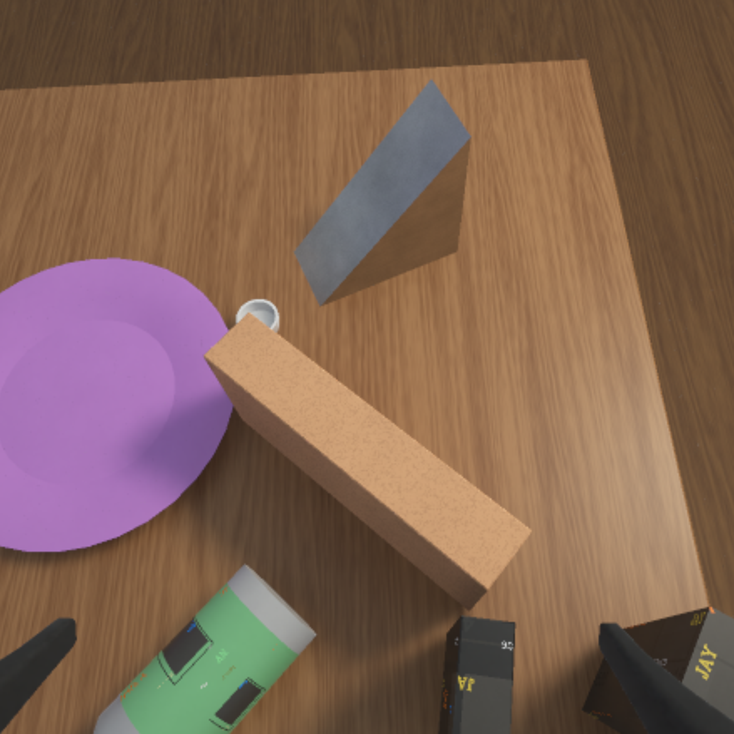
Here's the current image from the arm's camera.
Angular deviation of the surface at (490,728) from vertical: 90 degrees
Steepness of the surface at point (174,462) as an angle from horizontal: 13 degrees
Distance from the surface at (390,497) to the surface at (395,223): 22.0 cm
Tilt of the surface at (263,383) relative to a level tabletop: 0 degrees
